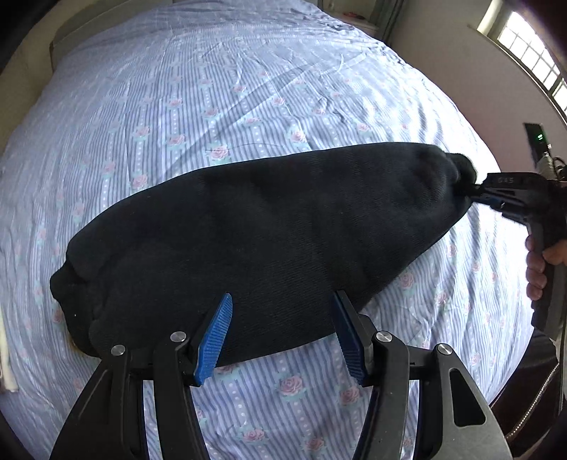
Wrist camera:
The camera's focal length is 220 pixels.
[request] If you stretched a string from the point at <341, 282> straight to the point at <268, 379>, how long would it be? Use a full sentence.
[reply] The estimated distance from the point at <268, 379> to the point at <341, 282> is 10.6 centimeters.
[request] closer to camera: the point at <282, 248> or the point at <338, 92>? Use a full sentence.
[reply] Looking at the point at <282, 248> and the point at <338, 92>, what sits nearer the lens is the point at <282, 248>.
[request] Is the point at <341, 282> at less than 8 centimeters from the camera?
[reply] Nope.
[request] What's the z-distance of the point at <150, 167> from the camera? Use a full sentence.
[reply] The distance between the lens and the point at <150, 167> is 21.0 centimeters.
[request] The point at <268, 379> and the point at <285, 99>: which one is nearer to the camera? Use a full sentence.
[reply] Between the point at <268, 379> and the point at <285, 99>, the one closer to the camera is the point at <268, 379>.
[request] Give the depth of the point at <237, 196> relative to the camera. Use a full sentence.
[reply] The z-distance from the camera to the point at <237, 196> is 16.8 centimeters.
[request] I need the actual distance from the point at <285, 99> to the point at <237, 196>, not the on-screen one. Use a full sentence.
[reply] In the real scene, the point at <285, 99> and the point at <237, 196> are separated by 19.9 centimeters, point to point.
